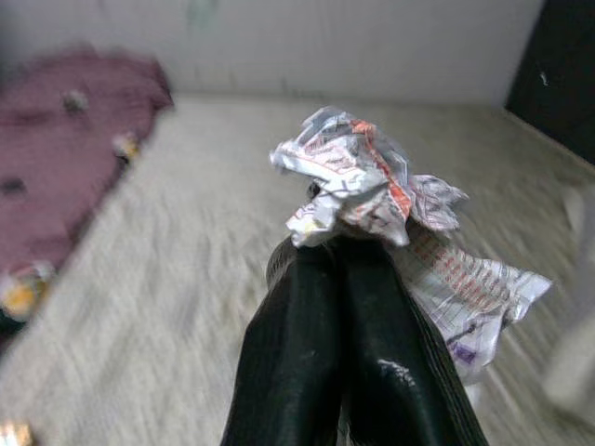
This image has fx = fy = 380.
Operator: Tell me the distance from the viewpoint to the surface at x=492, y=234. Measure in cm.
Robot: The surface at x=492, y=234 lies at roughly 74.1 centimeters from the camera.
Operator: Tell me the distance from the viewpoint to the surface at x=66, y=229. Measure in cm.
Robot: The surface at x=66, y=229 lies at roughly 63.8 centimeters from the camera.
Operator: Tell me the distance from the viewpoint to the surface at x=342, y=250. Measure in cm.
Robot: The surface at x=342, y=250 lies at roughly 7.5 centimeters from the camera.
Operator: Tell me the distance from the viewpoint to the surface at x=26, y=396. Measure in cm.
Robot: The surface at x=26, y=396 lies at roughly 42.9 centimeters from the camera.
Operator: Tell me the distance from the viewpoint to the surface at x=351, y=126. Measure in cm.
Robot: The surface at x=351, y=126 lies at roughly 9.0 centimeters from the camera.
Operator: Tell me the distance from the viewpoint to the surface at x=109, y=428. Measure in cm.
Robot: The surface at x=109, y=428 lies at roughly 40.5 centimeters from the camera.
